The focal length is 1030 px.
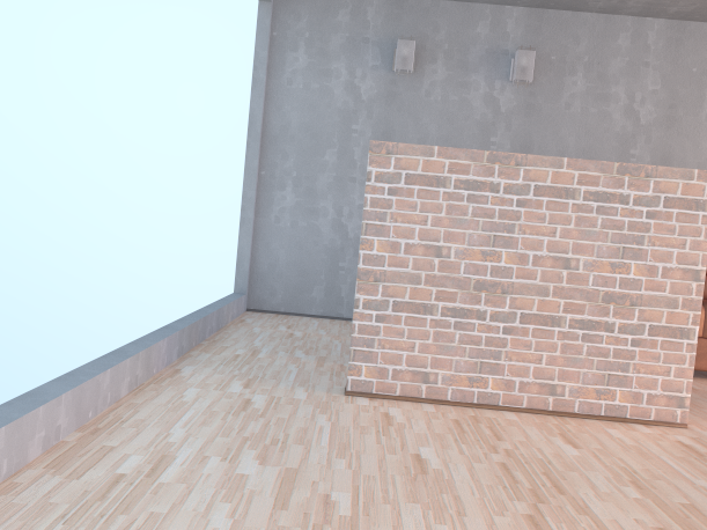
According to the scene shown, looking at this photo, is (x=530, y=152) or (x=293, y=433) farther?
(x=530, y=152)

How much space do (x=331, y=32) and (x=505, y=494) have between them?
561 centimetres

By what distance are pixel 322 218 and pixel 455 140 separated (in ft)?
3.82

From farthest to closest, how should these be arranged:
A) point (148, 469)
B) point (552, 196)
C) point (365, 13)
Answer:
point (365, 13) > point (552, 196) > point (148, 469)

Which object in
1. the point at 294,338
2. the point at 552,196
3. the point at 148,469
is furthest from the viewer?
the point at 294,338

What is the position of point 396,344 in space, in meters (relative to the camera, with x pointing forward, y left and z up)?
(4.25, -0.18, -0.33)

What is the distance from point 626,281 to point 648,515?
165cm

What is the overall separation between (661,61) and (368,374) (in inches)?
184

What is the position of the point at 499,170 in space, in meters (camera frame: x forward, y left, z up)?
(4.23, -0.59, 0.38)

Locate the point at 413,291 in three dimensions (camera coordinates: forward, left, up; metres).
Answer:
(4.24, -0.25, -0.11)

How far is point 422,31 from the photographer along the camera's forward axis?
309 inches

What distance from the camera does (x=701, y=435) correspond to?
4.11 m

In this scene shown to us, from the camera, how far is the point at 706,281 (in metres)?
6.76

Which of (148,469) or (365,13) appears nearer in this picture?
(148,469)

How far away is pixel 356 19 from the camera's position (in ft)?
25.7

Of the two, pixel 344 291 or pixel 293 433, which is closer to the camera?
pixel 293 433

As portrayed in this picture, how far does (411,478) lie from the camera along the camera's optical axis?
288cm

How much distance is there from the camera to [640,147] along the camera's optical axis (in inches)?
310

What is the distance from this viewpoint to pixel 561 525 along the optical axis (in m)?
2.54

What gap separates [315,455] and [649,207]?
1.94 meters

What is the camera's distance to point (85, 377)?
3224mm

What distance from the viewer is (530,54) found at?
7.67m

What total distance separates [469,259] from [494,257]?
104 millimetres
